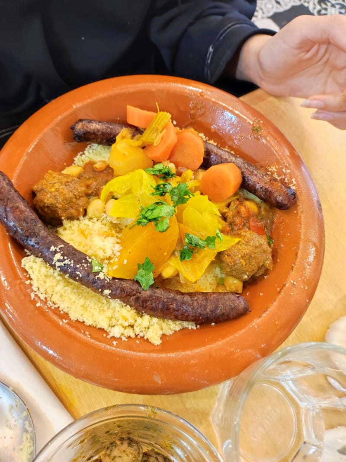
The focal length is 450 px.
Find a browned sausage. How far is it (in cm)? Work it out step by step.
Position in the image: (212, 157)
Edge pixels: (77, 122), (295, 192)
Apparent span = sqrt((295 - 77)**2 + (192 - 122)**2) = 229 px
Actual span ~ 19.4 cm
Distance from the camera = focal length * actual span / apparent span = 450 * 19.4 / 229 = 38.1 cm
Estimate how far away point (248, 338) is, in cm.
33.1
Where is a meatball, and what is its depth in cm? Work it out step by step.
Position in the image: (60, 198)
Edge pixels: (33, 192), (88, 202)
Apparent span = sqrt((88 - 33)**2 + (202 - 192)**2) = 56 px
Actual span ~ 4.5 cm
Distance from the camera = focal length * actual span / apparent span = 450 * 4.5 / 56 = 36.2 cm
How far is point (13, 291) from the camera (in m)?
0.32
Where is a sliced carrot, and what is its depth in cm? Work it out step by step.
Position in the image: (220, 181)
Edge pixels: (202, 193), (239, 169)
Apparent span = sqrt((239 - 202)**2 + (193 - 169)**2) = 44 px
Actual span ~ 3.7 cm
Distance from the camera = focal length * actual span / apparent span = 450 * 3.7 / 44 = 37.8 cm
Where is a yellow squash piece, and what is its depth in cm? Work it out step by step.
Position in the image: (144, 248)
Edge pixels: (107, 272), (177, 226)
Apparent span = sqrt((177 - 107)**2 + (272 - 226)**2) = 84 px
Actual span ~ 6.3 cm
Distance from the camera = focal length * actual span / apparent span = 450 * 6.3 / 84 = 33.8 cm
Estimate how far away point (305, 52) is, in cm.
41.3
